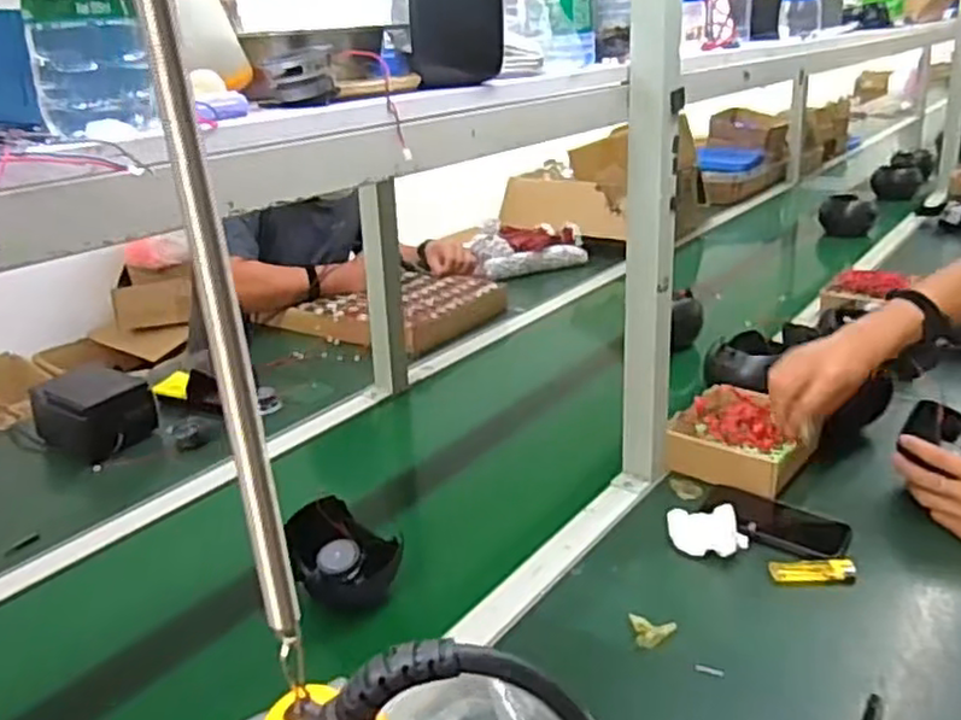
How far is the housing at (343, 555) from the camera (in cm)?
79.7
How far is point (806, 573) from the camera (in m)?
0.77
